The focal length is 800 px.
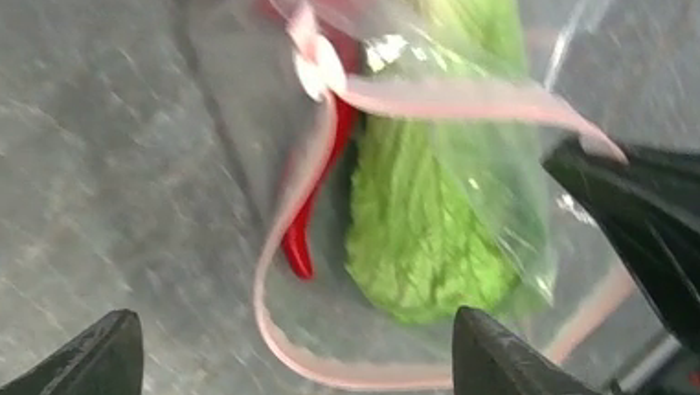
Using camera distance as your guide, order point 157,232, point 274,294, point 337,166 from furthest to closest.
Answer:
1. point 337,166
2. point 274,294
3. point 157,232

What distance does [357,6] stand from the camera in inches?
12.75

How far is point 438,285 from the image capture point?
1.142 ft

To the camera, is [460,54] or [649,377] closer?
[460,54]

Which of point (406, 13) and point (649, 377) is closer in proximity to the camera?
point (406, 13)

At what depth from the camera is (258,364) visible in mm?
358

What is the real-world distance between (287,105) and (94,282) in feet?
0.420

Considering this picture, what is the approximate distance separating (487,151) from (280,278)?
0.365ft

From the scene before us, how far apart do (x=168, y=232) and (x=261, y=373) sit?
78 millimetres

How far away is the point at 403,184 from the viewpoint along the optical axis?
1.159 feet

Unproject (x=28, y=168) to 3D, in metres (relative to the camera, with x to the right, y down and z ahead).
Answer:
(-0.127, -0.012, 0.306)

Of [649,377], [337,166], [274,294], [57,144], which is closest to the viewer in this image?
[57,144]

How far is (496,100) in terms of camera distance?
262mm

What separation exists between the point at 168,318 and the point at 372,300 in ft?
0.303

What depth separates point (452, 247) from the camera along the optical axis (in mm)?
348

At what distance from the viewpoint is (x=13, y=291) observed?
29.7 centimetres

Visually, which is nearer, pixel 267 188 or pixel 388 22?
pixel 388 22

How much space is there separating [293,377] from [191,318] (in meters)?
0.059

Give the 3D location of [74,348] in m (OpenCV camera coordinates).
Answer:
(-0.042, 0.023, 0.117)

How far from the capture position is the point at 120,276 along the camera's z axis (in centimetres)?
32.4

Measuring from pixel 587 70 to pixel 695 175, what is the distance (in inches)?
12.04

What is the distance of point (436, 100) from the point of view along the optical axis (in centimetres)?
25.5

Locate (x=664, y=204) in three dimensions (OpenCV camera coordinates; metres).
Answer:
(0.096, 0.002, 0.248)
